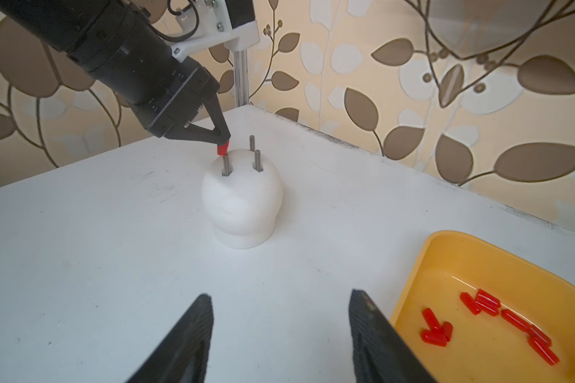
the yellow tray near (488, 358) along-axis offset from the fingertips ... 0.08 m
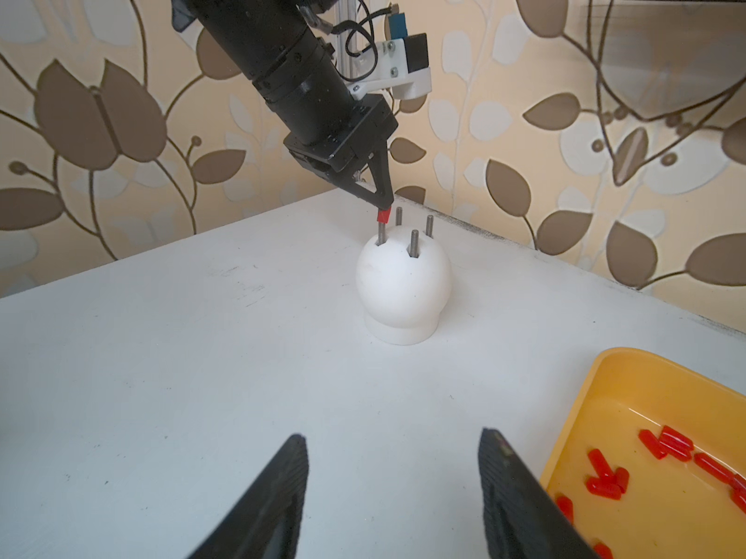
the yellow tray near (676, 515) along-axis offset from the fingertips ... 0.08 m
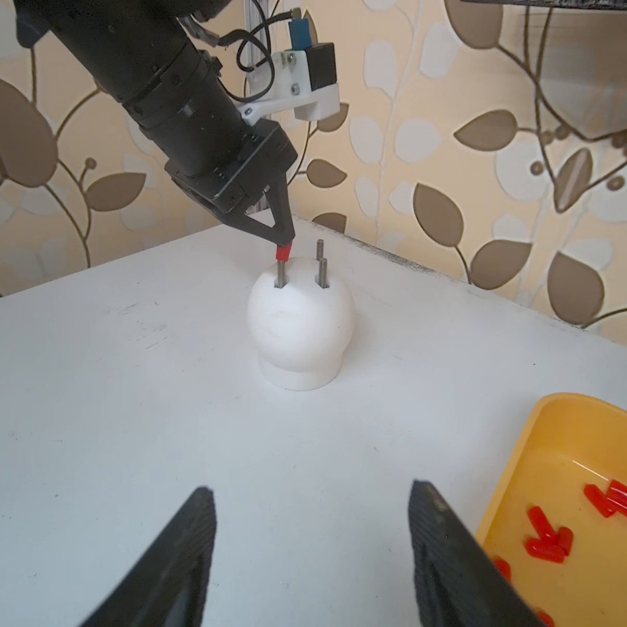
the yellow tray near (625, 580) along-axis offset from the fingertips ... 0.08 m
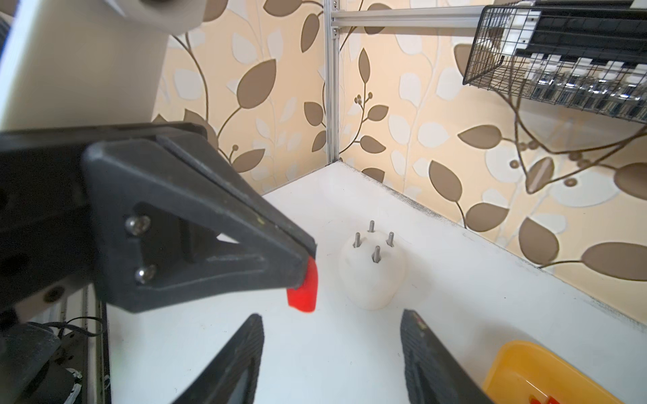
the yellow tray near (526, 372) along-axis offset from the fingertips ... 0.13 m
